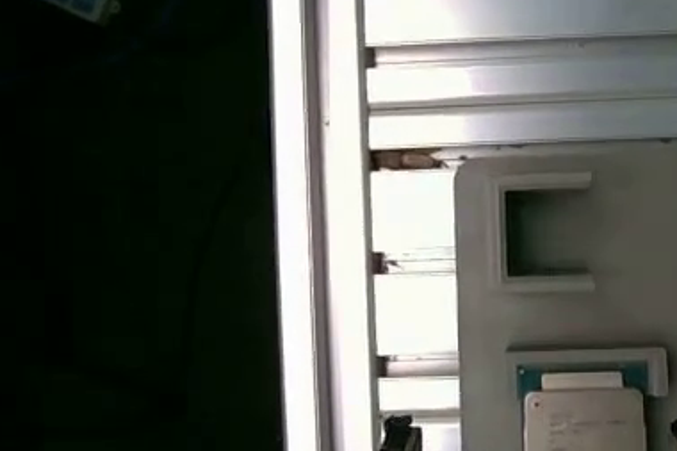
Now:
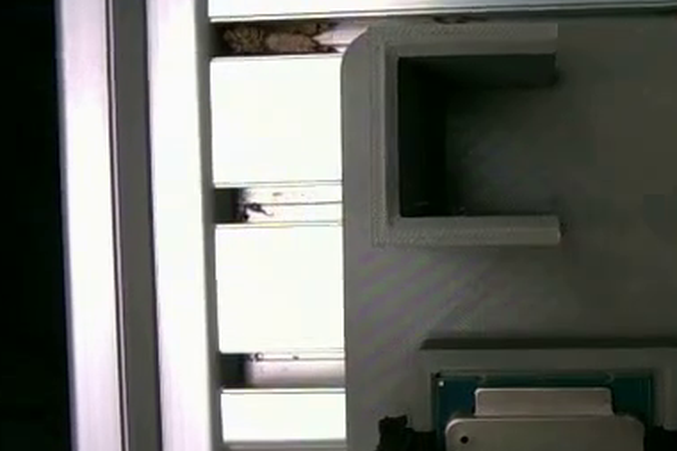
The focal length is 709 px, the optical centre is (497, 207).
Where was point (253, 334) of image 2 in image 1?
[393, 344]
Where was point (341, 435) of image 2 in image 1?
[455, 406]
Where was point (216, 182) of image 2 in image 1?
[373, 250]
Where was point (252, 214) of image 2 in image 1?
[390, 267]
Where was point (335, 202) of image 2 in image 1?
[444, 259]
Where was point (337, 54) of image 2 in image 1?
[448, 169]
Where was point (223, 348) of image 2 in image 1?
[379, 353]
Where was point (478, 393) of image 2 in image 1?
[543, 376]
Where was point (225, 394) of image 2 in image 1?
[380, 382]
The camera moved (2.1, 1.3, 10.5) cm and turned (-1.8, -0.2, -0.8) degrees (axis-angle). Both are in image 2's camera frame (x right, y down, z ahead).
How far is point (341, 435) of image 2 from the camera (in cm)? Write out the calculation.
In image 1: (455, 406)
Lens distortion: small
Corrected for the turn = (455, 406) rotated by (1.8, 0.2, 0.8) degrees = (455, 382)
Disparity in x = 455 - 341 = 114 px
Pixels from centre = 455 - 497 = -42 px
Depth = (focal length * move right - pixels from centre * move ahead) / disparity = (709 * 2.1 - (-42) * 10.5) / 114 = (1488.9 - (-441)) / 114 = 1929.9 / 114 = 16.9 cm
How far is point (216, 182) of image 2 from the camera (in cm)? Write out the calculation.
In image 1: (373, 250)
Lens distortion: small
Corrected for the turn = (373, 250) rotated by (1.8, 0.2, 0.8) degrees = (375, 226)
Disparity in x = 375 - 216 = 159 px
Pixels from centre = 375 - 497 = -122 px
Depth = (focal length * move right - pixels from centre * move ahead) / disparity = (709 * 2.1 - (-122) * 10.5) / 159 = (1488.9 - (-1281)) / 159 = 2769.9 / 159 = 17.4 cm
